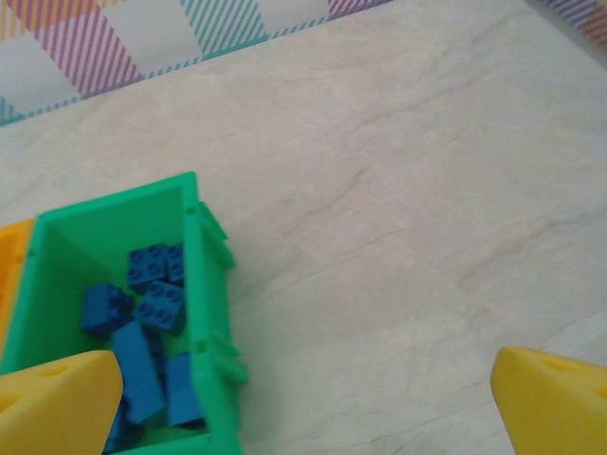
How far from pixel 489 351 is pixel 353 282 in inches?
3.88

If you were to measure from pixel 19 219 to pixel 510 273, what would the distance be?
452mm

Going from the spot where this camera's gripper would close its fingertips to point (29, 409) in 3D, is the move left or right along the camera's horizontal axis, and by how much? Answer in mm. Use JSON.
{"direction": "left", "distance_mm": 49}

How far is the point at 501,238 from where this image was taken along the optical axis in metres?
0.272

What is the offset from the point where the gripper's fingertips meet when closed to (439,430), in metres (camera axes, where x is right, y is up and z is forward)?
(0.081, -0.083, 0.124)

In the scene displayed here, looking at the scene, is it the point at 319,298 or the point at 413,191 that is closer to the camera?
the point at 319,298

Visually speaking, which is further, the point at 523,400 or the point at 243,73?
the point at 243,73

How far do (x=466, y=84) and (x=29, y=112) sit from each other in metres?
0.544

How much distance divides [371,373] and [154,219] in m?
0.187

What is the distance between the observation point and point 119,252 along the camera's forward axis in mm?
297

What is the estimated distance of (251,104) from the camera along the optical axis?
1.330 feet

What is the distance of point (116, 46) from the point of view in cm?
45.8

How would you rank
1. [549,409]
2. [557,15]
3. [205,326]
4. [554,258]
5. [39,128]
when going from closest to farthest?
[549,409], [205,326], [554,258], [557,15], [39,128]

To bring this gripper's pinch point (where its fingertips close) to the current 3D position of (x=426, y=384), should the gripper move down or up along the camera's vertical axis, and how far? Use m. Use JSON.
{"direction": "down", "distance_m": 0.062}

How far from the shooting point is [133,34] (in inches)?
17.79

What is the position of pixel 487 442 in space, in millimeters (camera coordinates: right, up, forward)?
(107, -121, 209)

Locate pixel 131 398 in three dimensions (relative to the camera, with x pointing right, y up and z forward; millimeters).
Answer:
(-102, -103, 225)

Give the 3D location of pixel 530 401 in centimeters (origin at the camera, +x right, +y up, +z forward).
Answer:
(5.0, -3.7, 7.9)

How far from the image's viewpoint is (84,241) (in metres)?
0.279

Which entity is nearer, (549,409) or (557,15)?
(549,409)

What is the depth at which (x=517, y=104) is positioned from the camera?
0.336 metres

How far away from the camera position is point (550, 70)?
0.351m

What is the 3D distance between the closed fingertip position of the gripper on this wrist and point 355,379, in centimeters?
16.4

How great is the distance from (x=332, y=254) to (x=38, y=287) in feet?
0.655

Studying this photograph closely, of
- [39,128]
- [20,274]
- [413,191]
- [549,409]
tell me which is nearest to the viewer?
[549,409]

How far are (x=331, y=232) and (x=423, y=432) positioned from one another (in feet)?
0.496

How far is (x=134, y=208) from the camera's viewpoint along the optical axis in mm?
261
